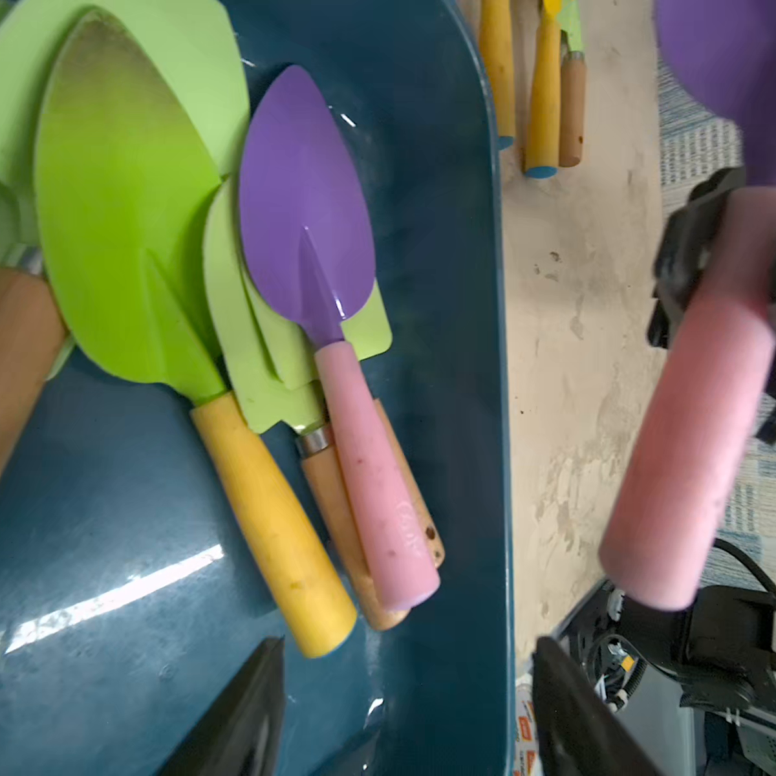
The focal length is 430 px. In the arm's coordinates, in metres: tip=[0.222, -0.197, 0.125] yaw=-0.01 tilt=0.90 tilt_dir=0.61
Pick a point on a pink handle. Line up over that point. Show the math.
Pink handle: pixel (713, 381)
Going straight down, the gripper lands at: (239, 526)
Gap right in the image ≈ 0.058 m
Gap up in the image ≈ 0.049 m
Image right, in the arm's axes = (cos(yaw), sin(yaw)) = (cos(-0.01), sin(-0.01)) = (1.000, -0.010)
Image up, in the arm's axes = (-sin(yaw), cos(yaw)) = (0.010, 1.000)
Move = gap right × image right + gap up × image up = 0.058 × (1.000, -0.010) + 0.049 × (0.010, 1.000) = (0.058, 0.048) m
Goal = tip + move = (0.222, -0.197) + (0.058, 0.048) = (0.280, -0.149) m
Length of the move = √(0.058² + 0.048²) = 0.075 m
Lined up already (within 0.02 m)? 0.075 ≥ 0.02, so no
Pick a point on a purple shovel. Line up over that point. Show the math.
Purple shovel: pixel (308, 240)
Going straight down, the gripper lands at: (239, 526)
Gap right in the image ≈ 0.032 m
Gap up in the image ≈ 0.104 m
Image right, in the arm's axes = (cos(yaw), sin(yaw)) = (cos(-0.01), sin(-0.01)) = (1.000, -0.010)
Image up, in the arm's axes = (-sin(yaw), cos(yaw)) = (0.010, 1.000)
Move = gap right × image right + gap up × image up = 0.032 × (1.000, -0.010) + 0.104 × (0.010, 1.000) = (0.033, 0.104) m
Goal = tip + move = (0.222, -0.197) + (0.033, 0.104) = (0.255, -0.093) m
Length of the move = √(0.033² + 0.104²) = 0.109 m
Lined up already (within 0.02 m)? 0.109 ≥ 0.02, so no
